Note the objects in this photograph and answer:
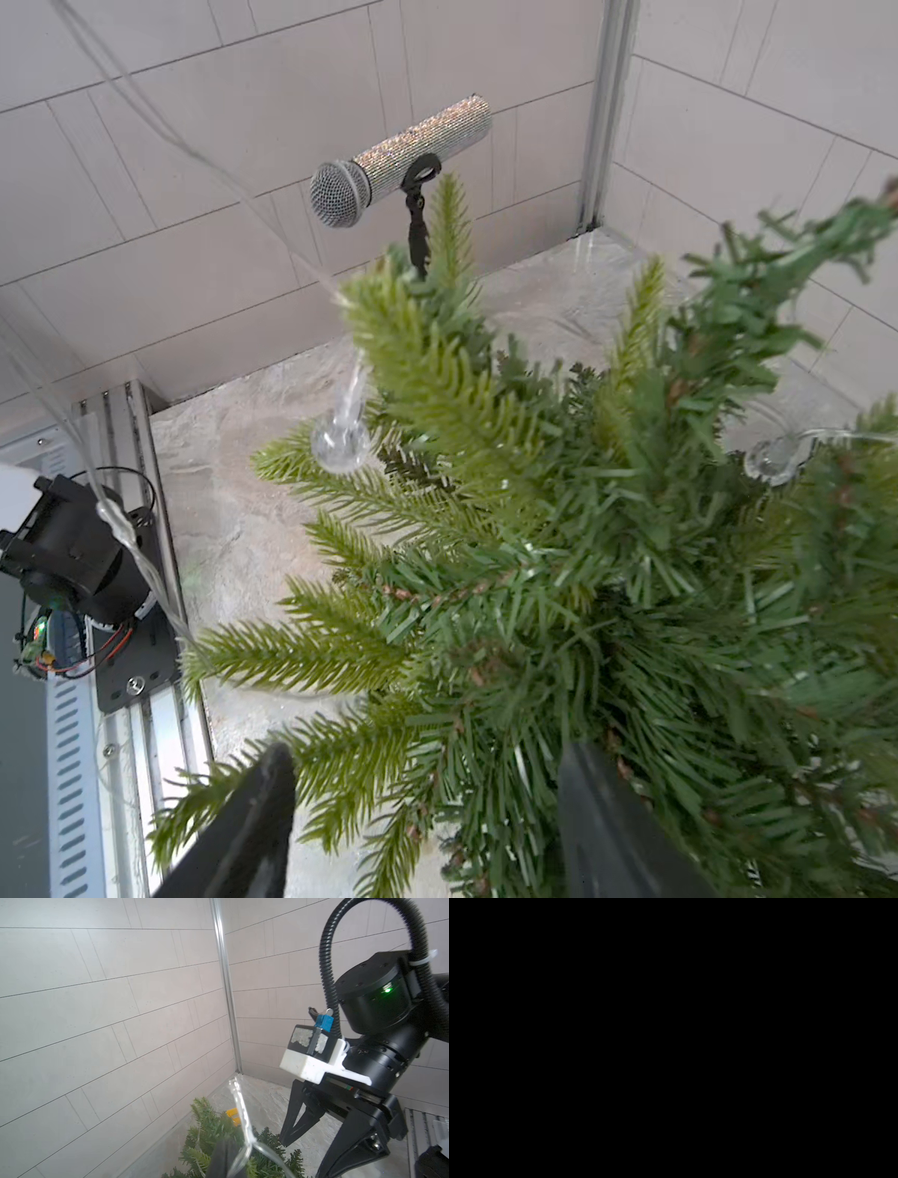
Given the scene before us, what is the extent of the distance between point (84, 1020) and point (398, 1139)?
67.6 cm

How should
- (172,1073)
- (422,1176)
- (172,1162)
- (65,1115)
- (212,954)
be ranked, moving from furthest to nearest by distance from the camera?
(212,954)
(172,1073)
(172,1162)
(65,1115)
(422,1176)

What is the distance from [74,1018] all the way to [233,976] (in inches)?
25.57

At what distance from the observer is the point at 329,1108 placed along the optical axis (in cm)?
21.8

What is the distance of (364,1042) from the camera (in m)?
0.213

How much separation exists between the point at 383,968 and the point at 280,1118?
60.7cm

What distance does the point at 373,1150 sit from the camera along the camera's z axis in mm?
165

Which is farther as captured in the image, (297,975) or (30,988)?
(297,975)

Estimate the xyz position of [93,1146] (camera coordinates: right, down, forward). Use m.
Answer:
(-0.422, 0.328, 0.549)

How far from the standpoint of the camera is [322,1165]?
173mm

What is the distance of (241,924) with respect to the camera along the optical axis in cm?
76.2

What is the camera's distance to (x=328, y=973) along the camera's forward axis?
157 mm

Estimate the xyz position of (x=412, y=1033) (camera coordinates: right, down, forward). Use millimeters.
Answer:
(214, -5, 196)

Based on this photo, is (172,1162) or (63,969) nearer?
(63,969)

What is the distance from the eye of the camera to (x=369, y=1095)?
17.1cm

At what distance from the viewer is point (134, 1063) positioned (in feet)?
2.014

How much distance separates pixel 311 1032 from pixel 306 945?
604mm

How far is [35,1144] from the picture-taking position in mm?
453

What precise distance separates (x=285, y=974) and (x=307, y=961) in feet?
0.296

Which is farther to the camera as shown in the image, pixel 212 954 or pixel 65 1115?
pixel 212 954

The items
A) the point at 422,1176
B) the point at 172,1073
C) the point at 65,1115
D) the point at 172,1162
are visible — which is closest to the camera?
the point at 422,1176

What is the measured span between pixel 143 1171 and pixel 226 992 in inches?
30.54

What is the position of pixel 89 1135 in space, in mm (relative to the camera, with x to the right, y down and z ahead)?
(-425, 287, 538)
